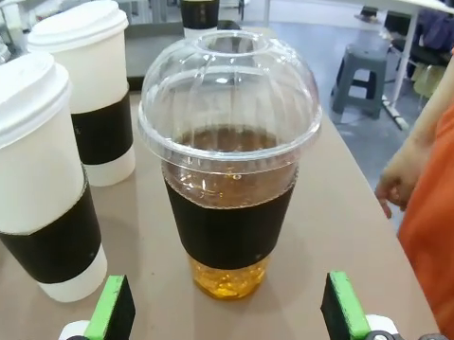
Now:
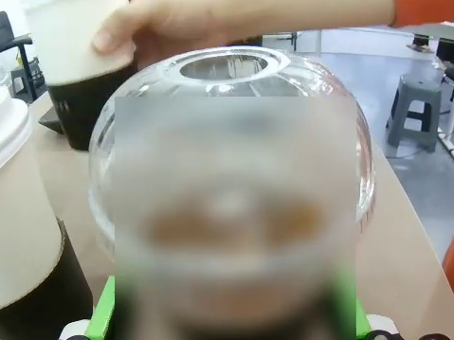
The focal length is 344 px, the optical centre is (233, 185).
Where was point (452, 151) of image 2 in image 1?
[396, 117]
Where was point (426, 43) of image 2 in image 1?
[373, 14]
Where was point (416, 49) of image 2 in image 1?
[364, 20]
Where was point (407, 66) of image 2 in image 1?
[353, 36]
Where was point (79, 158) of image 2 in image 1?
hidden
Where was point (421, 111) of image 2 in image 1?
[366, 79]
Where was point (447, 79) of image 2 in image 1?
[394, 49]
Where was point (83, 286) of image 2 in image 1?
[91, 220]
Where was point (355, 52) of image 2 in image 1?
[303, 21]
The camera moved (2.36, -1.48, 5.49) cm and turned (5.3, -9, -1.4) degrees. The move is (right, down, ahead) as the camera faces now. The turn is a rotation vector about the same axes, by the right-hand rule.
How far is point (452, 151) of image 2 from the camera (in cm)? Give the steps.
In image 1: (396, 117)
Lens distortion: too large to triangulate
Depth ≈ 192.7 cm
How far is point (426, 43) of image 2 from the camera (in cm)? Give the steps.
In image 1: (373, 14)
Lens distortion: too large to triangulate
Depth ≈ 410.1 cm
